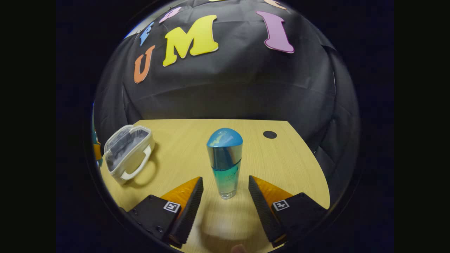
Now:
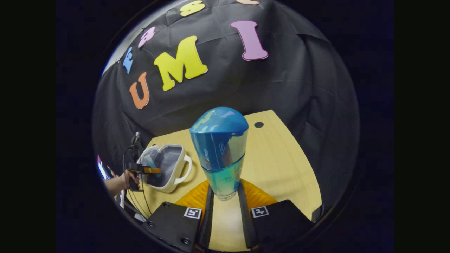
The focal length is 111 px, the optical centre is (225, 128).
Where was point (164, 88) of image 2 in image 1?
[164, 63]
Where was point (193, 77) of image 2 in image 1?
[198, 53]
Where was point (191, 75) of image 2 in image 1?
[197, 51]
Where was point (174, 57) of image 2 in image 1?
[186, 31]
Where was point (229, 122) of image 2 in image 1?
moved
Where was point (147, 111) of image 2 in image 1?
[143, 89]
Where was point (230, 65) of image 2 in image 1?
[247, 47]
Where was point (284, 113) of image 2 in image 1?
[299, 127]
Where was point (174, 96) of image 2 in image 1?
[172, 73]
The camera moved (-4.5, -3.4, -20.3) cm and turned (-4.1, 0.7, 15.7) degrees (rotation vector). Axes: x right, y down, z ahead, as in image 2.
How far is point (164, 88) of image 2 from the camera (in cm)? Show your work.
In image 1: (164, 63)
Lens distortion: too large to triangulate
Estimated depth ≈ 65.2 cm
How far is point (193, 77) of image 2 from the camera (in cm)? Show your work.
In image 1: (198, 53)
Lens distortion: too large to triangulate
Estimated depth ≈ 58.2 cm
